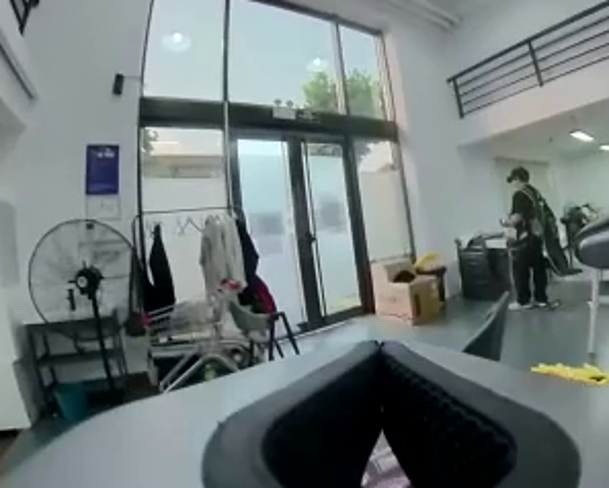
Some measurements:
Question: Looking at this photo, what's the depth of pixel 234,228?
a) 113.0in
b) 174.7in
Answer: a

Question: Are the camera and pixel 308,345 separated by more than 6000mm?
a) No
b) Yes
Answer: a

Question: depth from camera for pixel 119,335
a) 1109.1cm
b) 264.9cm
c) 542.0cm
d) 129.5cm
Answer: b

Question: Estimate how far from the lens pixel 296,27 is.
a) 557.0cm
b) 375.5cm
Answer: b

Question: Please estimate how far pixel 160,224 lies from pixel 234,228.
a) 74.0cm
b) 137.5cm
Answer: a

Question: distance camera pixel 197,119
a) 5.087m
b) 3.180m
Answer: b

